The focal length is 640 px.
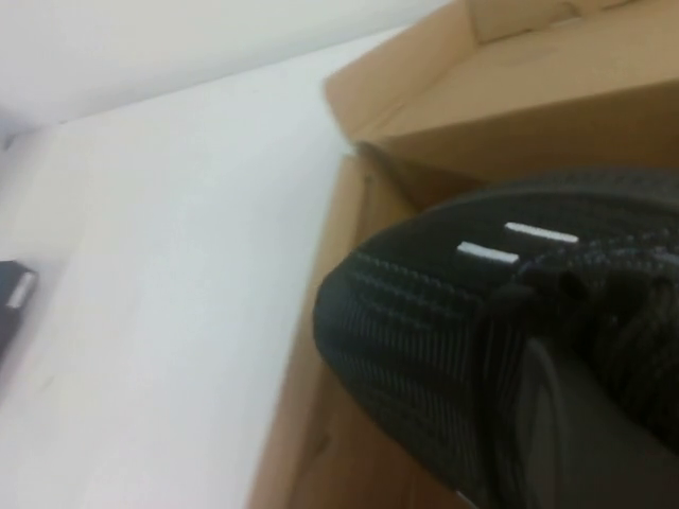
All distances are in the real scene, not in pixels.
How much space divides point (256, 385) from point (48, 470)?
209mm

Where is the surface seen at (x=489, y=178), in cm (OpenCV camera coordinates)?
(8.8, -4.6, 35.3)

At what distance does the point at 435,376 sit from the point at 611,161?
222 millimetres

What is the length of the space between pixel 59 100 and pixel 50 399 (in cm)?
41.4

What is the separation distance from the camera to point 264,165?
594 millimetres

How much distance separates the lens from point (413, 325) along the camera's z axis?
150 millimetres

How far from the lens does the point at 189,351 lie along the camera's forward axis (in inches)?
20.45

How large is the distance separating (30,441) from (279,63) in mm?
435

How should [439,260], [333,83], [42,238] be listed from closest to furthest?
[439,260] → [333,83] → [42,238]

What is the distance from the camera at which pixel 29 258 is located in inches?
28.70

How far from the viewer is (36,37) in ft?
2.36

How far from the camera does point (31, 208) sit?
787mm

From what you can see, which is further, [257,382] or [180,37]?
[180,37]

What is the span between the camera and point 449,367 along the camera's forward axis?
14.0 centimetres

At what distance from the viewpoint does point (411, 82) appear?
1.342 ft

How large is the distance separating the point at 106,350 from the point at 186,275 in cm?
9.8

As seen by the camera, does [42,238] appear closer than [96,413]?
No

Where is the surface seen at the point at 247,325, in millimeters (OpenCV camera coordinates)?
(-65, 50, 502)

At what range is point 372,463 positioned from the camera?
340 millimetres

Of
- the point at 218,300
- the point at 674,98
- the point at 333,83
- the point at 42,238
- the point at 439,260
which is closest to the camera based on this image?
the point at 439,260

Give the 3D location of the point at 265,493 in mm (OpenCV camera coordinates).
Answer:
(-29, 106, 294)

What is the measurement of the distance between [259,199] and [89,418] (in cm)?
23.5

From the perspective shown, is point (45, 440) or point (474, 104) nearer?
point (474, 104)
